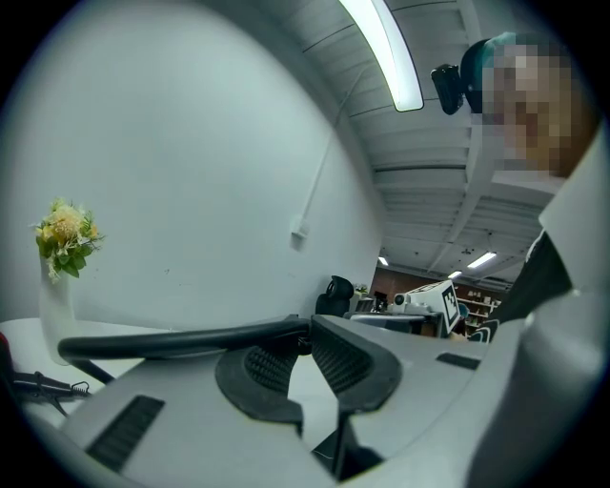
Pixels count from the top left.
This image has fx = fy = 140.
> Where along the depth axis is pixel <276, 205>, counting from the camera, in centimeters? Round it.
70cm
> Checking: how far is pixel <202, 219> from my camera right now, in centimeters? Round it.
46cm
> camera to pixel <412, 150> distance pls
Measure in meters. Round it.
1.25m
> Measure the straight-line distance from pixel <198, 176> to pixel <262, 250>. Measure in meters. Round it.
0.41m
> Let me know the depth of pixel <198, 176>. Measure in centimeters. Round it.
43cm
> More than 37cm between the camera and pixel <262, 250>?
yes
